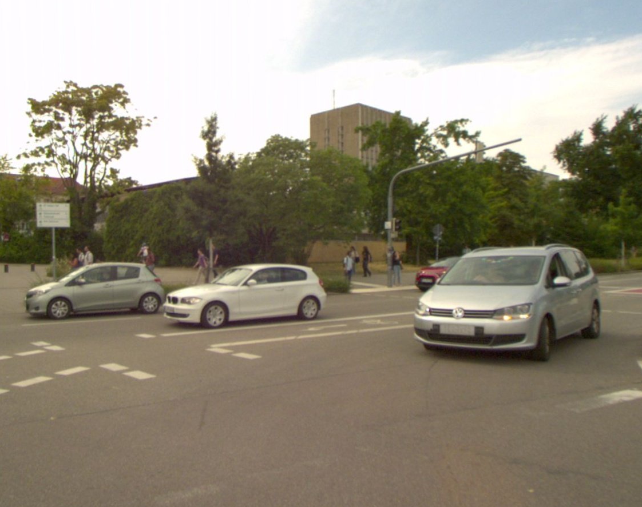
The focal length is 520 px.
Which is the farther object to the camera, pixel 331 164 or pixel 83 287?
pixel 331 164

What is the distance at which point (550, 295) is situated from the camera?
8.69m

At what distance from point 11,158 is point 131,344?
158 feet

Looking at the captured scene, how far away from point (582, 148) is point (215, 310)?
7049 centimetres

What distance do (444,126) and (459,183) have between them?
7607 mm

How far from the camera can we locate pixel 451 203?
38.4 metres

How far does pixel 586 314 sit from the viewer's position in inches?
396

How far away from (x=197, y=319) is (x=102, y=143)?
4306 cm

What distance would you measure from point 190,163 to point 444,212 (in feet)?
75.5

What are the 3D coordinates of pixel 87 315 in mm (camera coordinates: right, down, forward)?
(-6405, 1691, 13168)

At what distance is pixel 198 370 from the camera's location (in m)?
7.49

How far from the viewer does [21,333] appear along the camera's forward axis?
35.7 feet

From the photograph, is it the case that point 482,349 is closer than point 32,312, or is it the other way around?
point 482,349

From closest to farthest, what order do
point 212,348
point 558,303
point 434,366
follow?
point 434,366
point 558,303
point 212,348

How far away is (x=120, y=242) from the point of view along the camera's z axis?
38846mm

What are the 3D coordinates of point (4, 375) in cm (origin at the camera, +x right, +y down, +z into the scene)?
(-468, 180, 689)

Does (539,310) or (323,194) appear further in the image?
(323,194)

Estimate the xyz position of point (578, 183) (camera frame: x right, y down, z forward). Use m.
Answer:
(29.96, -8.41, 70.66)

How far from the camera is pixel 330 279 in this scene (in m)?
13.7

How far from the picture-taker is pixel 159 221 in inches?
1384

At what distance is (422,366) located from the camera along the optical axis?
26.3ft

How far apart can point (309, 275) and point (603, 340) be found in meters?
6.72

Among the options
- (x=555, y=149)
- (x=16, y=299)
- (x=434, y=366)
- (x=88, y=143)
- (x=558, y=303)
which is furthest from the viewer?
(x=555, y=149)
